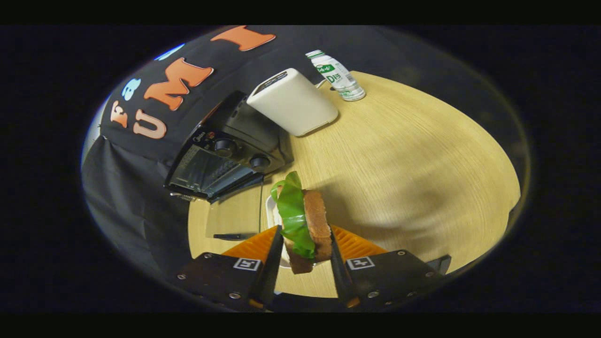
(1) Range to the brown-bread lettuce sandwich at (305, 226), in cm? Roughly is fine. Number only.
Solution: 12
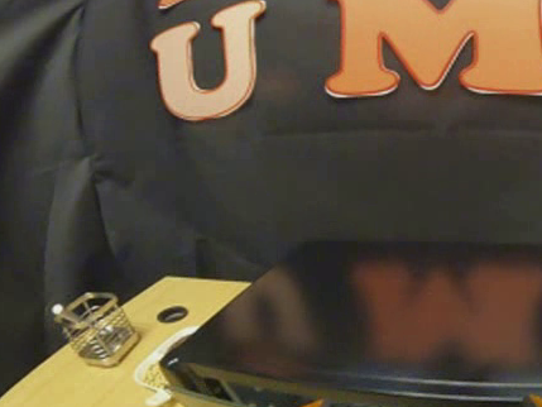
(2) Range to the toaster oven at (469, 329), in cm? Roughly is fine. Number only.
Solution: 24
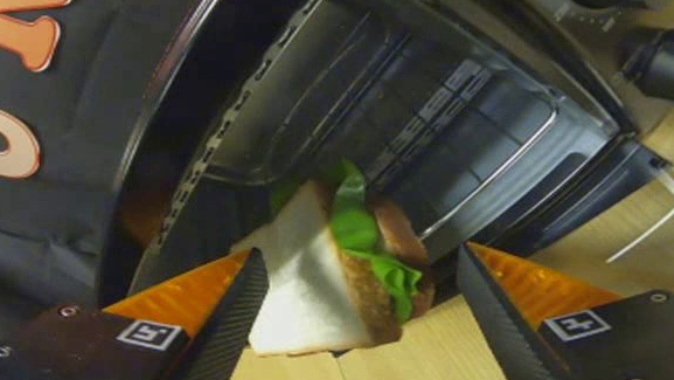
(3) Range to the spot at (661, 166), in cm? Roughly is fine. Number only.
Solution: 13
